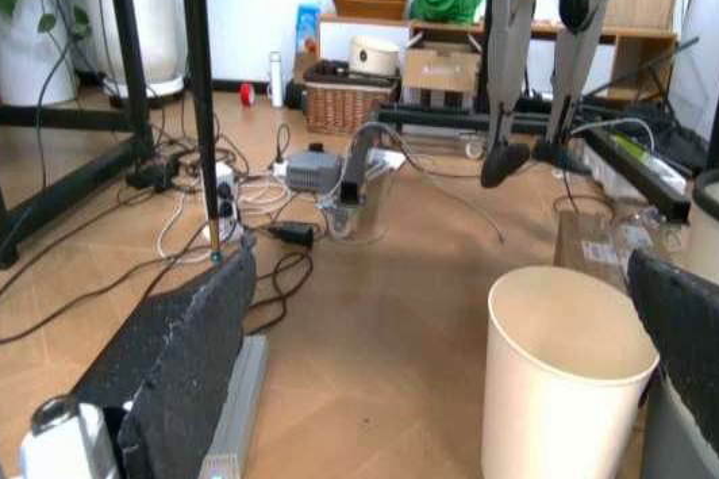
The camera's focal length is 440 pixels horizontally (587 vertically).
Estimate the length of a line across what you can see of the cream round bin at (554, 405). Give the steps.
Physical span ≈ 18.9 cm
Edges: (485, 402), (636, 409)
Apparent span = √((636 - 485)² + (409 - 402)²) = 151 px
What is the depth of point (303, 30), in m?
2.354
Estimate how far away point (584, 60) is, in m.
1.187
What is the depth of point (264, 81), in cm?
262.3
